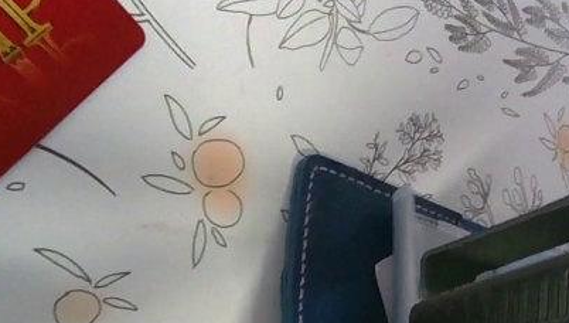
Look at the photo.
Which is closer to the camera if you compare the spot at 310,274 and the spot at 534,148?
spot at 310,274

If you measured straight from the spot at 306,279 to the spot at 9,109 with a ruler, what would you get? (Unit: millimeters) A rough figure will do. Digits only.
73

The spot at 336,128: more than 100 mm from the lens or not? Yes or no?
yes

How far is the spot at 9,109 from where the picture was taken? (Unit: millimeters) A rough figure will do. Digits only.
120

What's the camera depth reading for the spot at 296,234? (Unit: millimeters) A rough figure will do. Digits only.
148

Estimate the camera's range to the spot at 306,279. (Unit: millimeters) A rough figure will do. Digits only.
148

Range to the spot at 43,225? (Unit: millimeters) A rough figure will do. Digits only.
121

